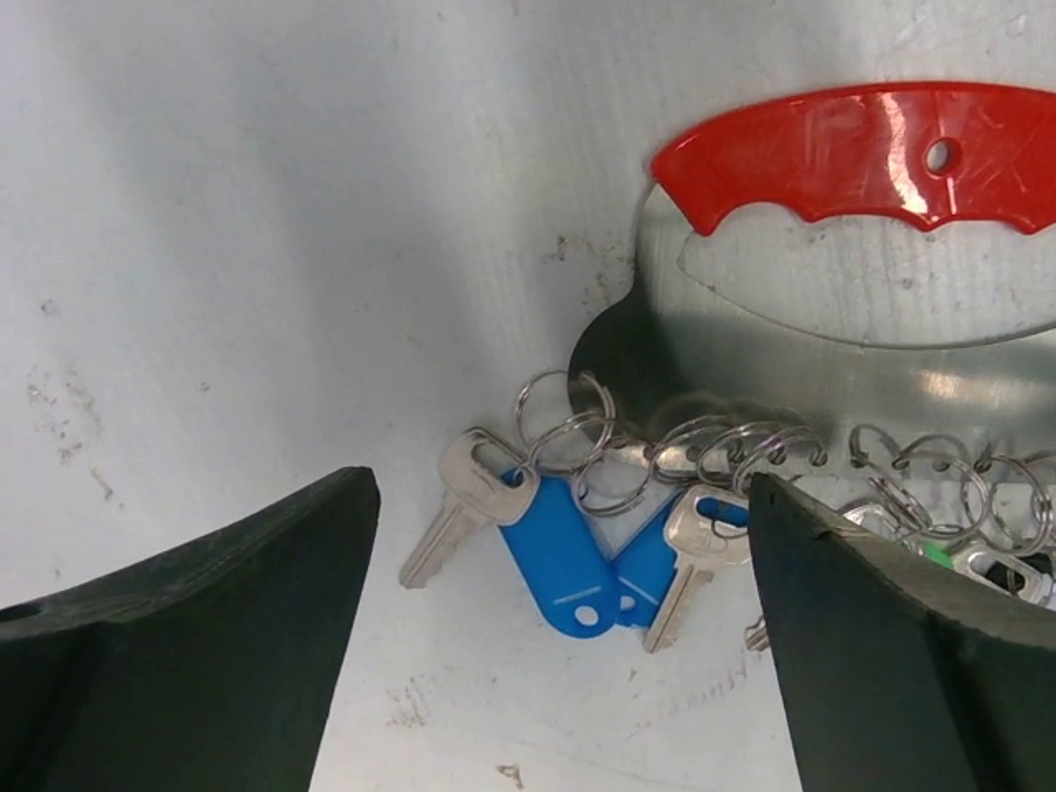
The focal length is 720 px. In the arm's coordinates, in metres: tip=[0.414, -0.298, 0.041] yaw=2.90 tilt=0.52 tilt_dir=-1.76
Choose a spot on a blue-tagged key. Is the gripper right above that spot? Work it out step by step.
Blue-tagged key: pixel (551, 543)
Spot straight below the gripper: (568, 434)
Error right in the image ~ -0.004 m
Error up in the image ~ -0.028 m
Image right, in the arm's axes = (cos(yaw), sin(yaw)) = (cos(2.90), sin(2.90)) = (-0.971, 0.239)
Image up, in the arm's axes = (-sin(yaw), cos(yaw)) = (-0.239, -0.971)
Move = error right * image right + error up * image up = -0.004 * (-0.971, 0.239) + (-0.028) * (-0.239, -0.971) = (0.011, 0.026) m
Target = tip + move = (0.414, -0.298) + (0.011, 0.026) = (0.425, -0.272) m
Distance to move = sqrt(0.011**2 + 0.026**2) = 0.028 m
Lined up (within 0.02 m)? 0.028 >= 0.02, so no
